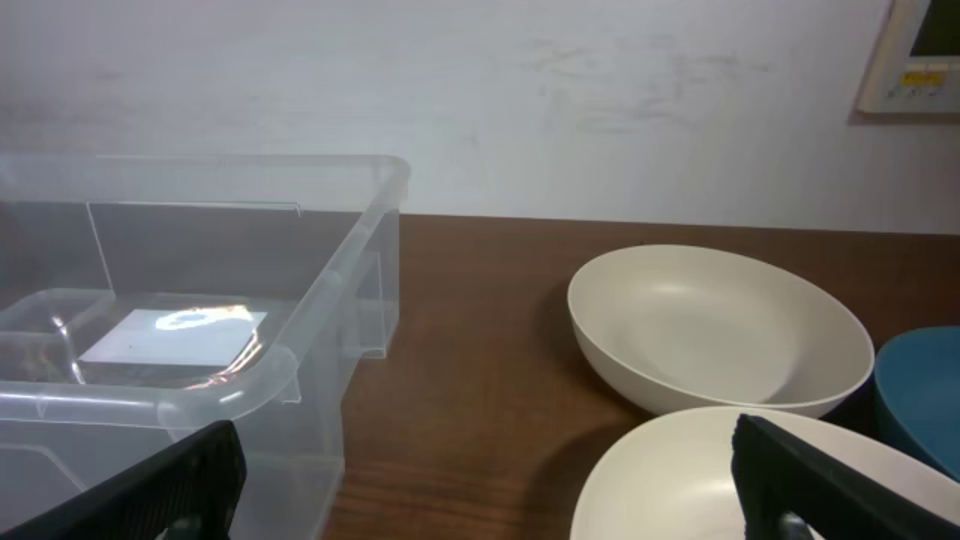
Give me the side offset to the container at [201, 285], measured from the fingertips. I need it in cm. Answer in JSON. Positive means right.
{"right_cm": -26}
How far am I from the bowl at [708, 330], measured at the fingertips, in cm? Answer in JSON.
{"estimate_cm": 37}
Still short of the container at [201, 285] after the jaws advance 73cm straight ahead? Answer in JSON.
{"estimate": false}
